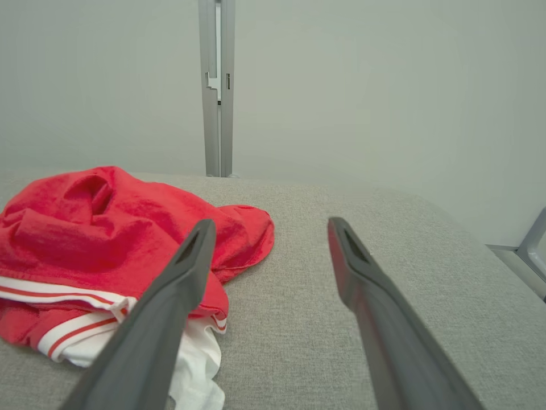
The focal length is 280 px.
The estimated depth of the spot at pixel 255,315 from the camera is 23.9 centimetres.
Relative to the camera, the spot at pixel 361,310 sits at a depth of 7.7 centimetres.
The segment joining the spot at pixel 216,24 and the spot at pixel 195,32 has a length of 5.3 centimetres.
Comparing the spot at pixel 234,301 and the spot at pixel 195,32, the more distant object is the spot at pixel 195,32.
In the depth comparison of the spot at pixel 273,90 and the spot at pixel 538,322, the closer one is the spot at pixel 538,322.
